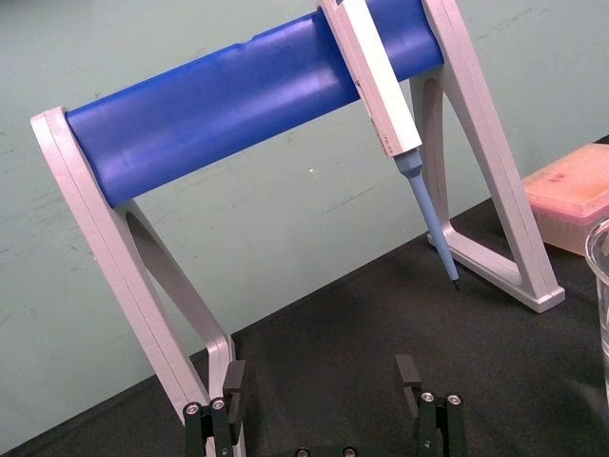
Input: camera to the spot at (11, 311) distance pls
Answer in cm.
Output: 62.8
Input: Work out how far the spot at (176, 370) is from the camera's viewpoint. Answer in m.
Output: 0.271
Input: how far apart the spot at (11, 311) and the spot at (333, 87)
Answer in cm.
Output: 67.4
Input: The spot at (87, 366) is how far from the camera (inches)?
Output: 27.0
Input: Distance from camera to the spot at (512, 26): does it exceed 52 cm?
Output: Yes.
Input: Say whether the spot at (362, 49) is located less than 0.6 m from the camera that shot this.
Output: Yes.
